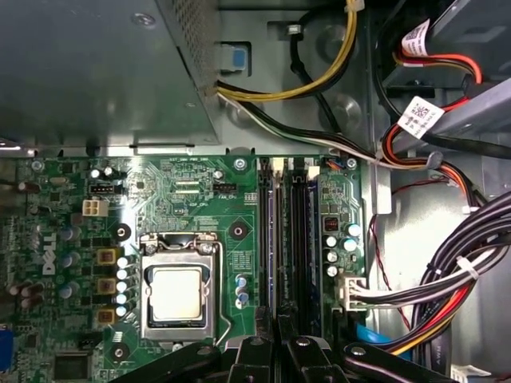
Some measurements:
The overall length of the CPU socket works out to 6.6 centimetres.
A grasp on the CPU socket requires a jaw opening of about 4.6 centimetres.
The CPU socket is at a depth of 19.5 centimetres.
